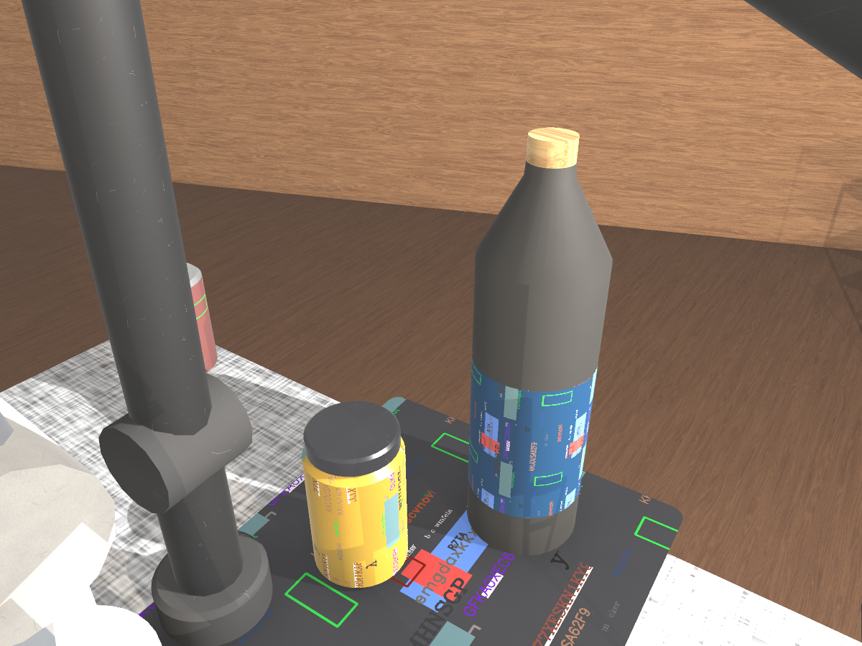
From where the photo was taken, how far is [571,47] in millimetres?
2488

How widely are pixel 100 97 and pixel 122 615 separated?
0.329m

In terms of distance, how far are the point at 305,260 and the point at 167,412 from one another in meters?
2.165

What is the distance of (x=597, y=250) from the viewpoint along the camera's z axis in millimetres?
426

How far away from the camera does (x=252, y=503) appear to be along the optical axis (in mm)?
581

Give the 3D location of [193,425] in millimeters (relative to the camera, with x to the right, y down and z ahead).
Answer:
(-135, 58, 397)

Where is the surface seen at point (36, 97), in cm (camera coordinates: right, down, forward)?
(-181.3, -103.8, 320.3)

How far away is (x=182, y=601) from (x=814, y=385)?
1.821 meters

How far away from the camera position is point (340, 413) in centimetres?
48.5

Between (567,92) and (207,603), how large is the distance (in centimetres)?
243.9

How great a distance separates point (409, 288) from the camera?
2.327 m

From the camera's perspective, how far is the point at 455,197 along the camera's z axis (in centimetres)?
289.4

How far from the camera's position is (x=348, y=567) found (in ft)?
1.611

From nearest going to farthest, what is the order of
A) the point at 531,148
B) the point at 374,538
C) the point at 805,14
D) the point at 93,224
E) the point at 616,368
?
1. the point at 805,14
2. the point at 93,224
3. the point at 531,148
4. the point at 374,538
5. the point at 616,368

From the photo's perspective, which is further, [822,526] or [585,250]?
[822,526]

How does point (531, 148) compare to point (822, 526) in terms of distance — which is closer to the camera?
point (531, 148)

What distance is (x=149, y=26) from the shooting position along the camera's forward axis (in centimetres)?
288.1
